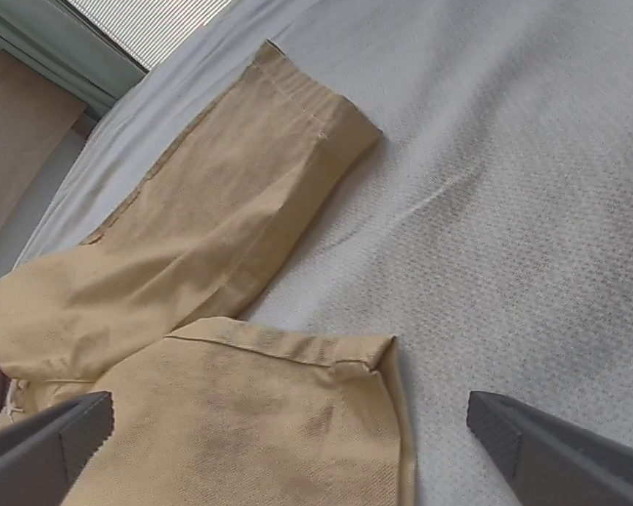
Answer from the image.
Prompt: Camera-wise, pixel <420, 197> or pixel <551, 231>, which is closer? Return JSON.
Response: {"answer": "pixel <551, 231>"}

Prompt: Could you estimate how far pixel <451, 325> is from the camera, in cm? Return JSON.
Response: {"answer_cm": 10.8}

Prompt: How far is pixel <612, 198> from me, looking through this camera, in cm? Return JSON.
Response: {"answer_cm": 9.0}

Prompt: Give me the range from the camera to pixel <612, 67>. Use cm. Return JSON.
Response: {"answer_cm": 10.4}

